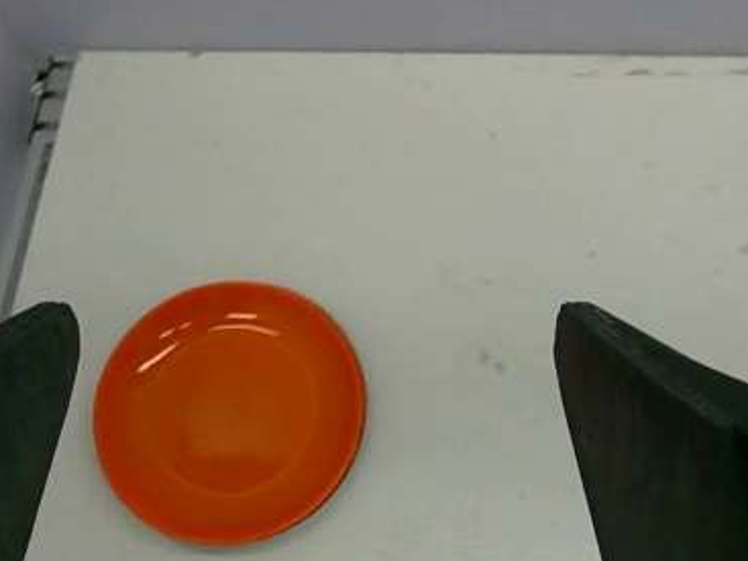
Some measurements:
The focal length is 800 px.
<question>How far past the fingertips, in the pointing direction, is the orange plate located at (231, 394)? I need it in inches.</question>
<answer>5.4</answer>
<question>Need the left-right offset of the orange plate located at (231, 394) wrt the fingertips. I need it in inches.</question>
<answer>left: 2.3</answer>
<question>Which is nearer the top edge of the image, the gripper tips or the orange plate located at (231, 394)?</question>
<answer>the gripper tips</answer>
